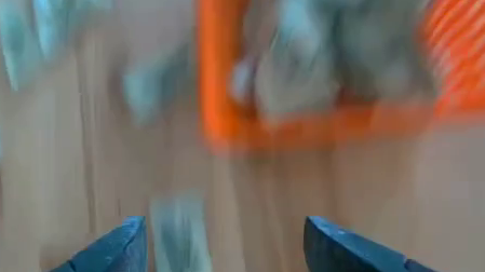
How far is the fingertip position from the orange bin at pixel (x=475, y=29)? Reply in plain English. Measured from the fingertips, the orange bin is 5.0 in away.
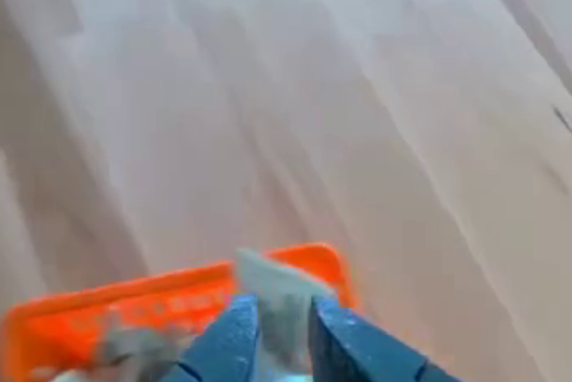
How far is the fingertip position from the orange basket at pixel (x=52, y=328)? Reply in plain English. Measured from the fingertips, the orange basket is 4.2 in away.
